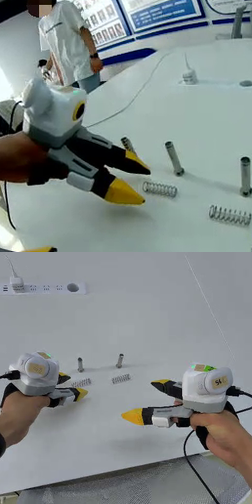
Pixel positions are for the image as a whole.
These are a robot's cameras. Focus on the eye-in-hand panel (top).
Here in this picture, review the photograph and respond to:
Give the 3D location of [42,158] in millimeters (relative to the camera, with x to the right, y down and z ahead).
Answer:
(-105, 38, 240)

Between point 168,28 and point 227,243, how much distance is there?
268.8cm

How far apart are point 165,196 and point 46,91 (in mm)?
209

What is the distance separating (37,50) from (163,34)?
10.816 ft

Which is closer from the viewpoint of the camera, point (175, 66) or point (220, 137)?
point (220, 137)

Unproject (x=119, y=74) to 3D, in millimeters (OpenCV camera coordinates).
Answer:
(-36, -260, 1023)

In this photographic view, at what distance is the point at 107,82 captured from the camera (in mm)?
974

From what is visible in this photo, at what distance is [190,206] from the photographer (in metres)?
0.241

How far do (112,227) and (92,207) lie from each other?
0.065m

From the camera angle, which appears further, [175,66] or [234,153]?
[175,66]

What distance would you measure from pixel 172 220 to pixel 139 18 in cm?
291.0

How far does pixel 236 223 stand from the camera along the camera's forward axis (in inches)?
7.46

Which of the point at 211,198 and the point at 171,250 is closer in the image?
the point at 171,250

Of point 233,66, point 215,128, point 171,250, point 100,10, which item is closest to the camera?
point 171,250

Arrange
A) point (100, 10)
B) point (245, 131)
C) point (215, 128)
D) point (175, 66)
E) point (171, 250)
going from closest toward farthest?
point (171, 250) < point (245, 131) < point (215, 128) < point (175, 66) < point (100, 10)

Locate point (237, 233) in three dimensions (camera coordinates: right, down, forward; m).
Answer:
(0.121, 0.116, 0.179)

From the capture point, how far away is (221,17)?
1.839m

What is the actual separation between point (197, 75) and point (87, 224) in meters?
0.533

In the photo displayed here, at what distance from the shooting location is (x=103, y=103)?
0.721 m

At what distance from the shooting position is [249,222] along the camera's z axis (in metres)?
0.179

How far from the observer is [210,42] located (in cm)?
98.1

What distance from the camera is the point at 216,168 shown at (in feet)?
0.902

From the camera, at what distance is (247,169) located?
0.193 meters
